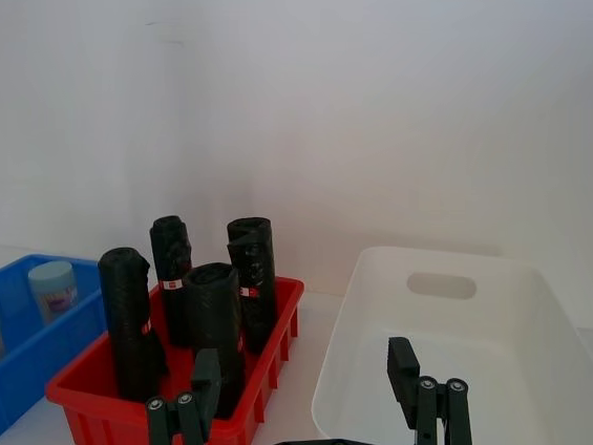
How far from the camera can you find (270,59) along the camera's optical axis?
1.696ft

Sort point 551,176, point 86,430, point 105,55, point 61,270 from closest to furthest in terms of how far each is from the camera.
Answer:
point 86,430
point 551,176
point 61,270
point 105,55

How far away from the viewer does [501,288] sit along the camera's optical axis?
18.23 inches

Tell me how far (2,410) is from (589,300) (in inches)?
26.02

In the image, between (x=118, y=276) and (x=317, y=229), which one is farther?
(x=317, y=229)

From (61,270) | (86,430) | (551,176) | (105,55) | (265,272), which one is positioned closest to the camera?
(86,430)

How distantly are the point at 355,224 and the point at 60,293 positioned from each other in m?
0.388

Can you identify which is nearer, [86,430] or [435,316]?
[86,430]

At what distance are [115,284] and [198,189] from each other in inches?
10.85

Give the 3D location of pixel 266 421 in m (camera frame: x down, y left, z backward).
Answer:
(0.194, 0.030, -0.399)

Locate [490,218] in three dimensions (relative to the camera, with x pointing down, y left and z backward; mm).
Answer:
(-4, -241, -513)

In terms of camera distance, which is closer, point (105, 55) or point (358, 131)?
point (358, 131)

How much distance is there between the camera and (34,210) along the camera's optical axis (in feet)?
2.360

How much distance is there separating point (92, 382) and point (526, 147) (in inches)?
20.57

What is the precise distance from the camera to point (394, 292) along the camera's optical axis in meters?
0.503

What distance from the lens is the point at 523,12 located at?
42.7 cm

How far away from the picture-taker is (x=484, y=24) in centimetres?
44.0

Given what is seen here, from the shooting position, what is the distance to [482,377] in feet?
1.438

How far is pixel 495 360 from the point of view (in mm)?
458

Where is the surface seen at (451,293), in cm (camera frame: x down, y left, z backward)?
(8.4, -18.4, -49.0)

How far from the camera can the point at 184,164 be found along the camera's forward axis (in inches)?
23.85

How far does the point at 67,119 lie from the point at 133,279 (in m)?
0.397

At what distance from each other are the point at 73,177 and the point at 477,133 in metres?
0.604
